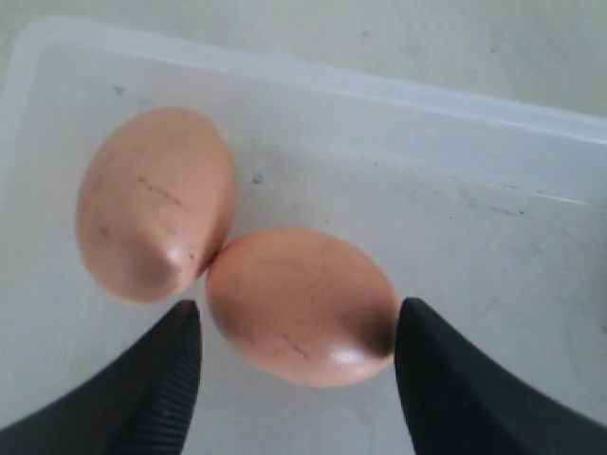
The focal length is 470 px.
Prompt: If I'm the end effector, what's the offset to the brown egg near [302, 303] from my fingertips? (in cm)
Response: Right 0.1cm, up 0.9cm, back 0.1cm.

